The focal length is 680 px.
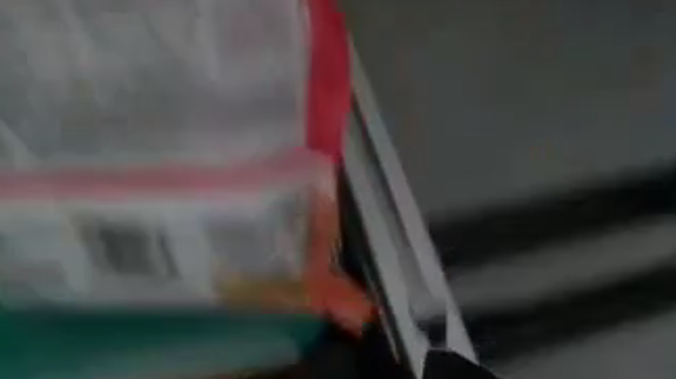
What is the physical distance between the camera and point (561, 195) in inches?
12.57

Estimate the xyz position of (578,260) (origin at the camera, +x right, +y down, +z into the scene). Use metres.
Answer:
(0.116, 0.035, 0.326)

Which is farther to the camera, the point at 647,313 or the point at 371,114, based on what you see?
the point at 647,313

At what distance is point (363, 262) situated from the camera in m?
0.21

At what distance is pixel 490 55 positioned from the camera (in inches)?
11.60

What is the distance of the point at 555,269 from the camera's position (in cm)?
32.2

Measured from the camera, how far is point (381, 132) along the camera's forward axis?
0.22m

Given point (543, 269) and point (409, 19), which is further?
point (543, 269)

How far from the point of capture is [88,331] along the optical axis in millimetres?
228

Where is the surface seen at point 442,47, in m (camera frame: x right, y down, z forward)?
(0.043, -0.058, 0.286)

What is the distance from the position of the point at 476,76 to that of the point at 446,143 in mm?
30

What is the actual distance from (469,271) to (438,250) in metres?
0.02

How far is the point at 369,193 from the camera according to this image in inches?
8.17

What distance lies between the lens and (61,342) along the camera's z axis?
0.745ft

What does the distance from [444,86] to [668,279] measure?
0.535ft

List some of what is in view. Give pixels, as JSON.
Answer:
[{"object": "silver packet", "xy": [109, 112]}]

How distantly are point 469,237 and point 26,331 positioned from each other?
183 millimetres
